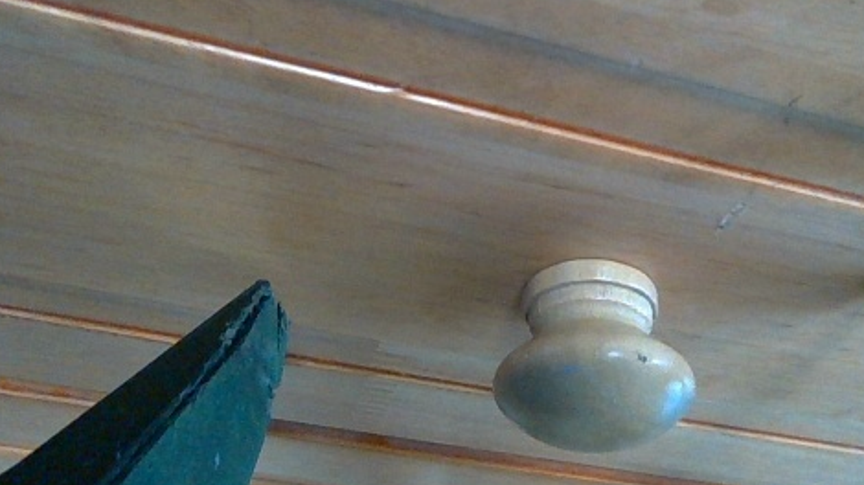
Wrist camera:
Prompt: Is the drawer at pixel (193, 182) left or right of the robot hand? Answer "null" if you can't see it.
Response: left

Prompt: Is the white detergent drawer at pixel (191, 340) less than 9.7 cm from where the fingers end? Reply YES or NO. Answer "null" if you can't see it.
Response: null

